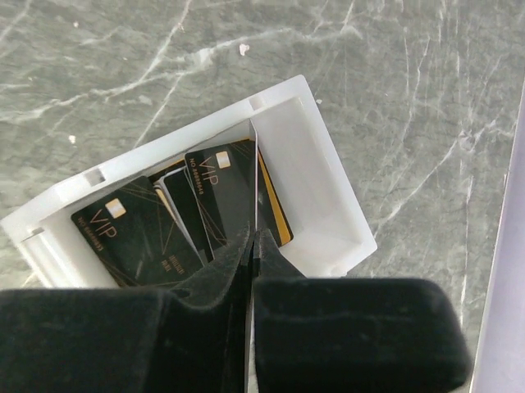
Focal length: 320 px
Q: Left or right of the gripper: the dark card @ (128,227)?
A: Left
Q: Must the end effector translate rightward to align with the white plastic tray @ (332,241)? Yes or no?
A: Yes
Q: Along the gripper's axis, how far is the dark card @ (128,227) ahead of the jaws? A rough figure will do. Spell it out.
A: Four centimetres
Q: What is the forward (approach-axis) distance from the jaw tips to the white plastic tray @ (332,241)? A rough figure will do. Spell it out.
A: Four centimetres
